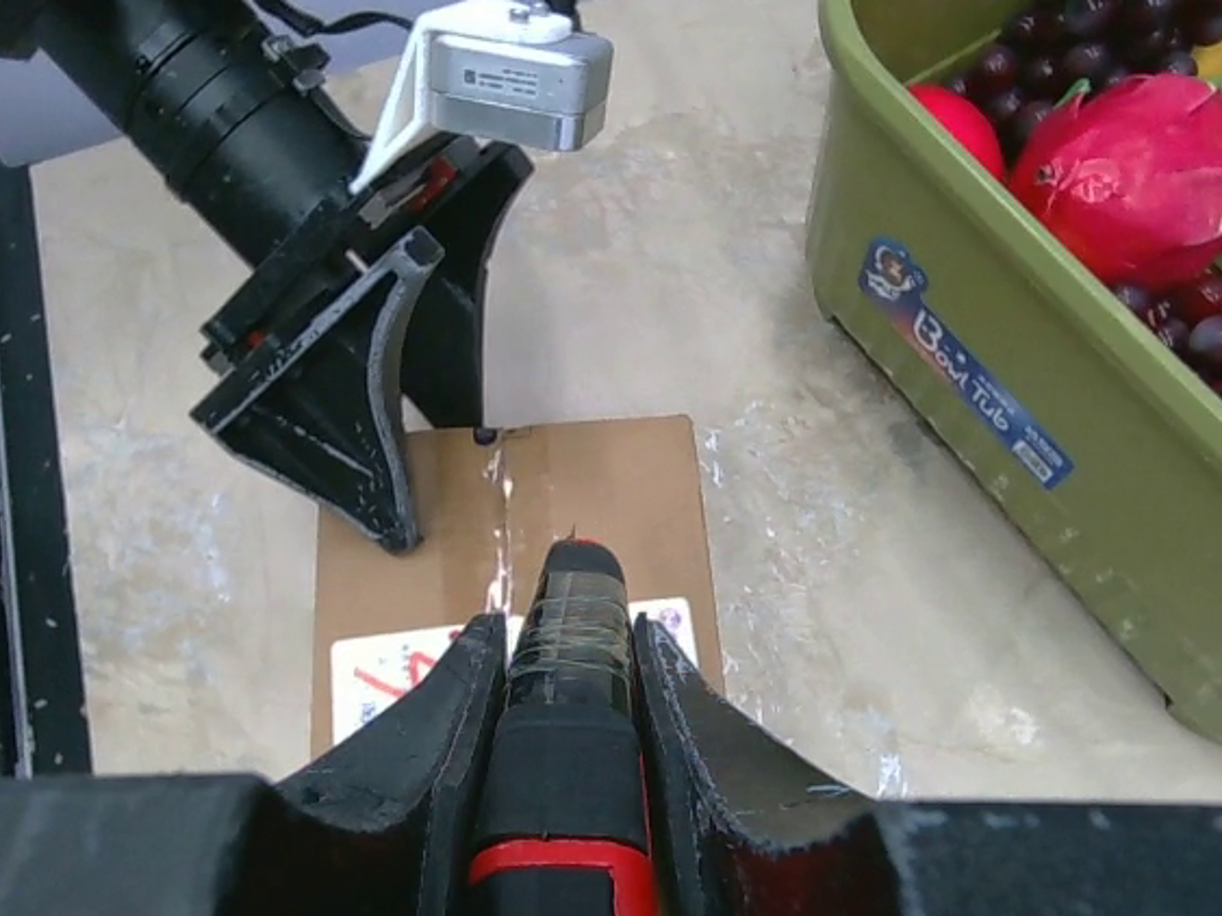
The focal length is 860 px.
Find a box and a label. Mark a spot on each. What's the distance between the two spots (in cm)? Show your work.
Box: at (617, 482), depth ≈ 32.0 cm
Label: at (893, 281), depth ≈ 34.9 cm
Difference in the image plane ≈ 14.2 cm
Depth difference = 34.9 - 32.0 = 2.9 cm
Distance = √(difference in the image plane² + depth difference²) = √(14.2² + 2.9²) = 14.5 cm
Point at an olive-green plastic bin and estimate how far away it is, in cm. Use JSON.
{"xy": [1149, 526], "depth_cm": 29.3}
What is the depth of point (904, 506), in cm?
40.8
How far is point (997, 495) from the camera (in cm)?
37.7
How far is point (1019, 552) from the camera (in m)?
0.396
